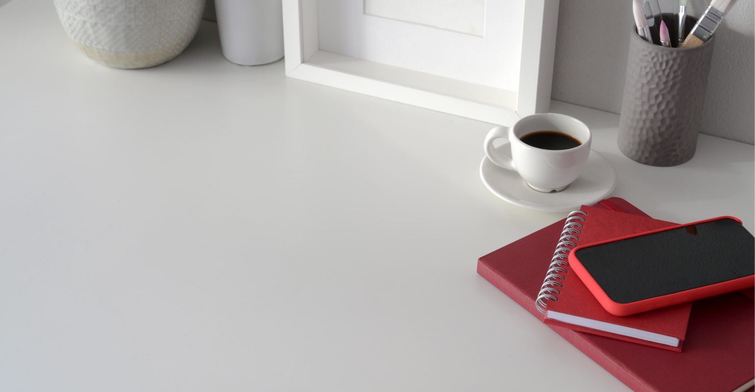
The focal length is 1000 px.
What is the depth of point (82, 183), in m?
0.978
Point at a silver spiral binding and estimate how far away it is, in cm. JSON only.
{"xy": [559, 260], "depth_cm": 82.9}
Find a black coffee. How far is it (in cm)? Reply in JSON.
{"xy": [550, 140], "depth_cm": 93.4}
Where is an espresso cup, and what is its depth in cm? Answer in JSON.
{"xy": [542, 159], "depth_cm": 89.6}
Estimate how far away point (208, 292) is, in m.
0.847
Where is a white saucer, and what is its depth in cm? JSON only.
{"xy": [556, 201], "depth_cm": 91.4}
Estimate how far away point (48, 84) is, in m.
1.151
